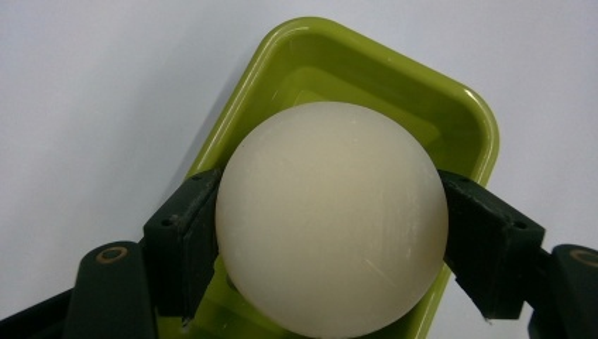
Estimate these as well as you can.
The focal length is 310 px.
Input: Tell me the distance from the viewpoint to pixel (411, 47). Tell me briefly.
Output: Looking through the camera, pixel (411, 47) is about 15.4 centimeters away.
Input: Estimate the true distance between the cream ball at (332, 218) and the green tray at (473, 127). Answer in a sentence.
Output: The Euclidean distance from the cream ball at (332, 218) to the green tray at (473, 127) measures 7.1 centimeters.
Input: In this image, which is closer: the green tray at (473, 127) or pixel (576, 21)? Answer in a sentence.
Output: Looking at the green tray at (473, 127) and pixel (576, 21), the camera sits closer to the green tray at (473, 127).
Input: What depth does the camera see pixel (415, 170) at? Tell me briefly.
Output: The z-distance from the camera to pixel (415, 170) is 7.7 centimeters.
